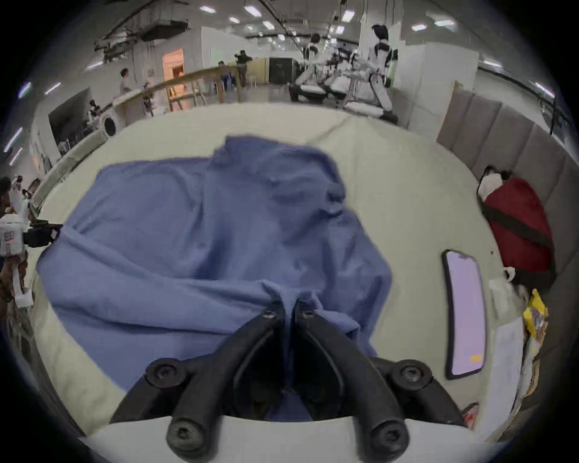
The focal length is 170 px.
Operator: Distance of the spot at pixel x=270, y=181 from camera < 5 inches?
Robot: No
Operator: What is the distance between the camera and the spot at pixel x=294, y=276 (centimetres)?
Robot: The depth is 13.0 centimetres.
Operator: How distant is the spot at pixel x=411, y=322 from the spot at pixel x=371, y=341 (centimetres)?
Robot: Close to 4.7 centimetres.
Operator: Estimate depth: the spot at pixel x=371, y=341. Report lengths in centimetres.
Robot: It's about 10.5 centimetres away.
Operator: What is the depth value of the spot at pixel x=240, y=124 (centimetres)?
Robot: Its depth is about 40.4 centimetres.
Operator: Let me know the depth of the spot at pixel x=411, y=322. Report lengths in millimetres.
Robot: Its depth is about 114 millimetres.
